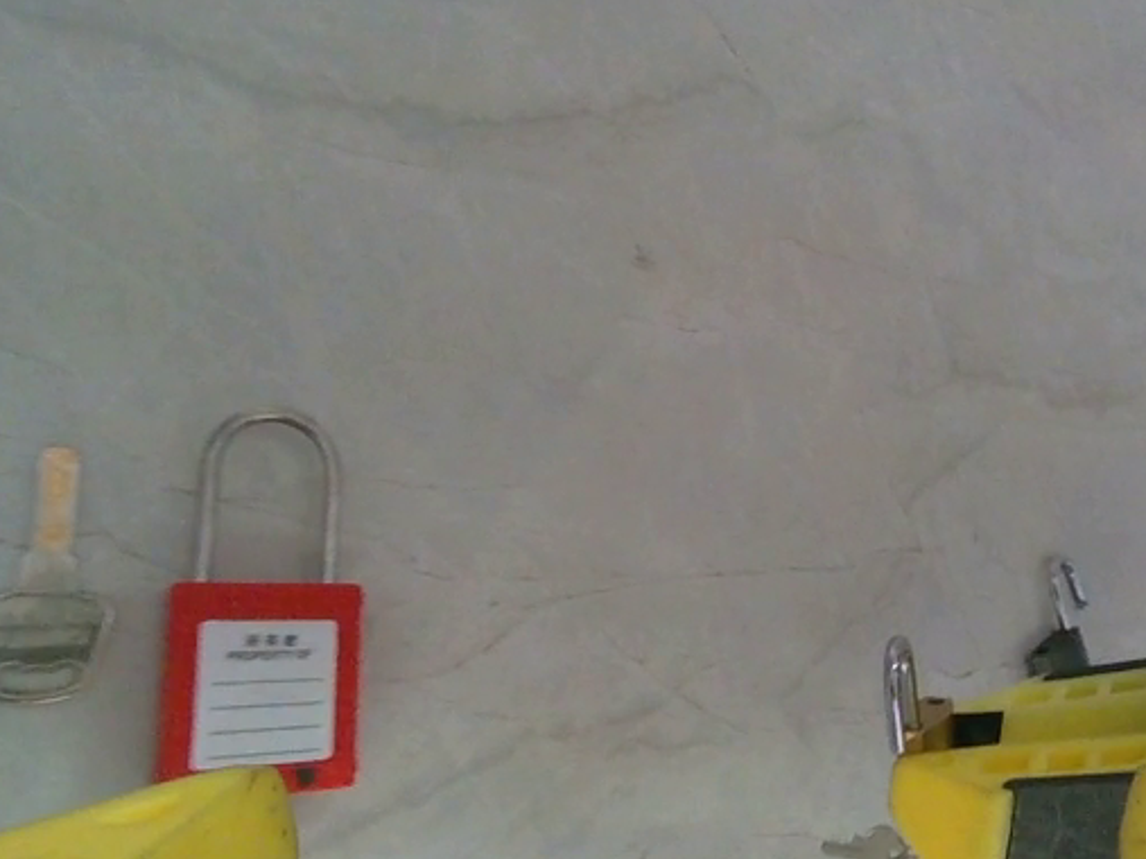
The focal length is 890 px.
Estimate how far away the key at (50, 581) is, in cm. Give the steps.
Real size ~ 5.3 cm
Opposite edges: (50, 448), (50, 701)
Size in pixels = 701 - 448 = 253 px
Depth = focal length * real size / size in pixels = 890 * 5.3 / 253 = 18.6 cm
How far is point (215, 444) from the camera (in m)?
0.206
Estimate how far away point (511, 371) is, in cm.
25.4
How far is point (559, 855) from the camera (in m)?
0.241
